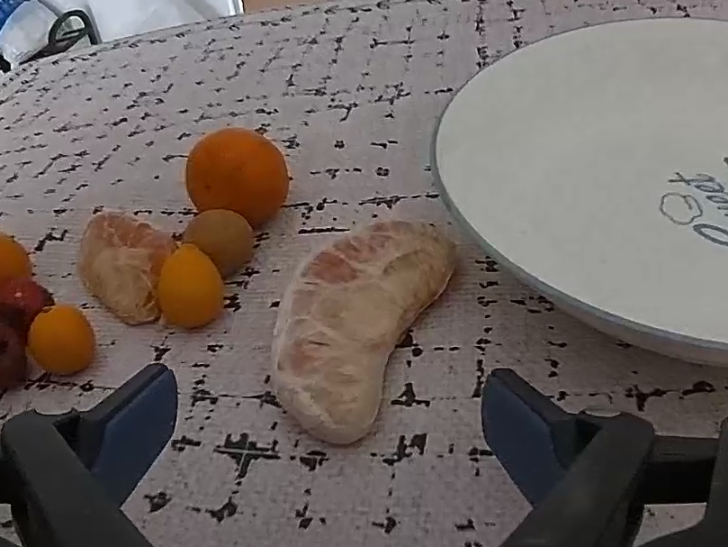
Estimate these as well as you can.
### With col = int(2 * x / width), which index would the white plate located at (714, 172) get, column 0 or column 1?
column 1

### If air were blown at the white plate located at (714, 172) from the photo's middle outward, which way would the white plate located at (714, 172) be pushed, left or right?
right

